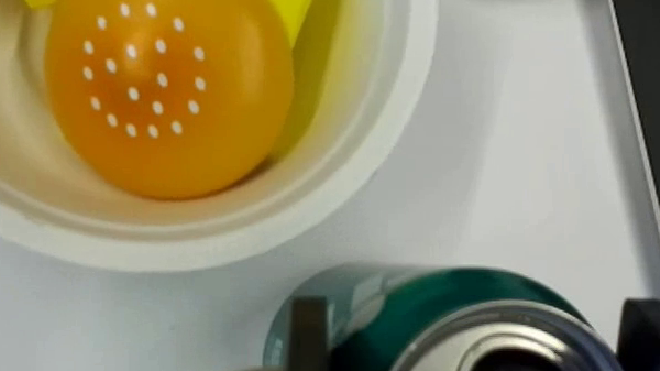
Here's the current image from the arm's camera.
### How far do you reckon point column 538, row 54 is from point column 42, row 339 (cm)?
20.2

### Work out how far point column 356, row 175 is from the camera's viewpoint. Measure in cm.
20.6

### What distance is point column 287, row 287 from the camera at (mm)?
272

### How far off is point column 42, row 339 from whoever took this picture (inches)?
9.8

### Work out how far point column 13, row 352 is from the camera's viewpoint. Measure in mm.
247

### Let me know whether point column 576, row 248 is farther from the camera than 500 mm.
no

